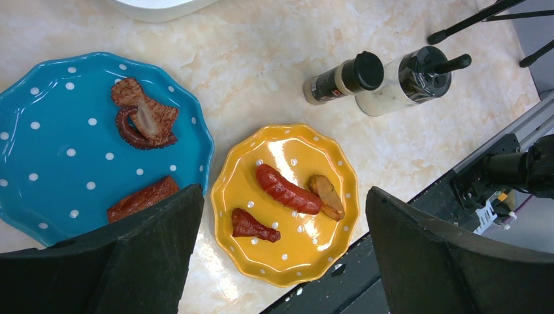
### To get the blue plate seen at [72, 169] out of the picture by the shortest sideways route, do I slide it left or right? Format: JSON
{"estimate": "left"}

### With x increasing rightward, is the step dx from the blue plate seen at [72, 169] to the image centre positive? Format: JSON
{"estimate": "yes"}

